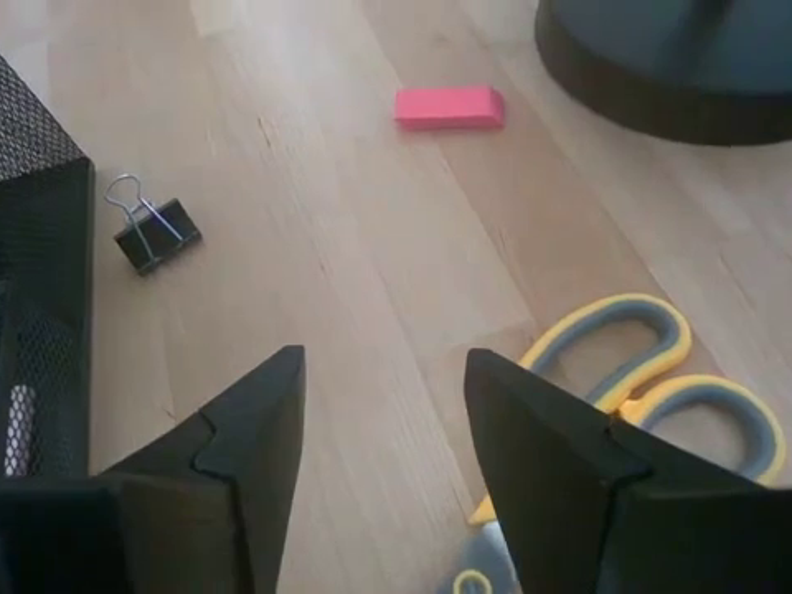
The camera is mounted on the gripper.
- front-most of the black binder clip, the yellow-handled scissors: The yellow-handled scissors
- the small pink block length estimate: 51 mm
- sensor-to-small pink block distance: 249 mm
